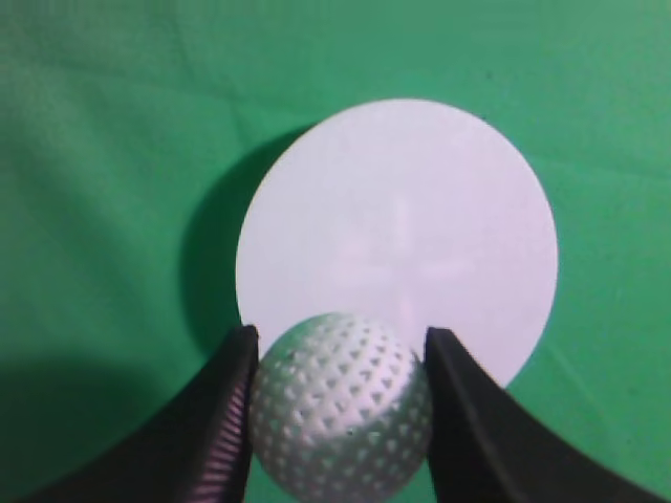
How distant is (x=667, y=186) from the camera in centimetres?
19.9

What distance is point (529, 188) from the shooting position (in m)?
0.19

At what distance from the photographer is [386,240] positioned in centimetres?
18.8

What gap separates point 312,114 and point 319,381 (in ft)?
0.40

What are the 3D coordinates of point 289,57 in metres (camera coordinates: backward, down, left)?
(-0.191, -0.065, 0.017)

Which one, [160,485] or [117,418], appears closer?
[160,485]

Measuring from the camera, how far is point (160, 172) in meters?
0.19

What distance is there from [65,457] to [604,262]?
21.6cm

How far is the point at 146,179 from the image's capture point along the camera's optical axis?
0.626 ft

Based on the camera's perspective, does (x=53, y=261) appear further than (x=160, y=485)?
Yes

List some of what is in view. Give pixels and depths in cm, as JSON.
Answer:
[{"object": "plate", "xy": [419, 220], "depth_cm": 18.9}, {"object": "green cloth", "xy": [94, 157], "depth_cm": 19.0}, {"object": "ball", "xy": [341, 406], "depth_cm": 9.2}]

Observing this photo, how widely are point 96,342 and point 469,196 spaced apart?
0.485 ft

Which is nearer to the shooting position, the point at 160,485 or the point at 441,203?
the point at 160,485

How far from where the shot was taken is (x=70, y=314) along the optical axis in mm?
192

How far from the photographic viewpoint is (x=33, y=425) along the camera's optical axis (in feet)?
0.63

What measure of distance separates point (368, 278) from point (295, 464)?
10.3 cm

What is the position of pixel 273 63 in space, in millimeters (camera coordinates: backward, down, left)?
(-191, -63, 23)

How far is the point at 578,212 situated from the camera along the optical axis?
0.649 ft
